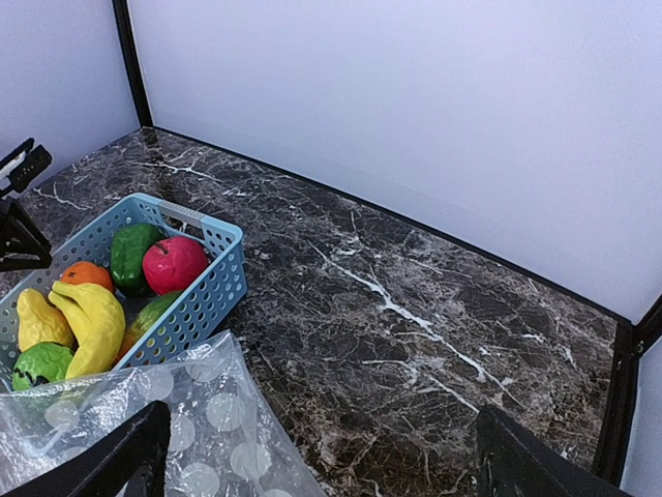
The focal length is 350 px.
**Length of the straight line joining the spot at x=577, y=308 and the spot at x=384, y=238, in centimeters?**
It comes to 28.0 cm.

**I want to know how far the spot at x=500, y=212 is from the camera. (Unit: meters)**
Roughly 0.429 m from the viewpoint.

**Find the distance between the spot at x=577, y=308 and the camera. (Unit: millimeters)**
368 mm.

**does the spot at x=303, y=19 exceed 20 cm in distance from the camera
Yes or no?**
yes

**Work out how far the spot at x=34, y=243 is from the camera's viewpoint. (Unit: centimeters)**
The spot at x=34, y=243 sits about 30.5 cm away.

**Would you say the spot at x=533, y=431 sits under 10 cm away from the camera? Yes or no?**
no

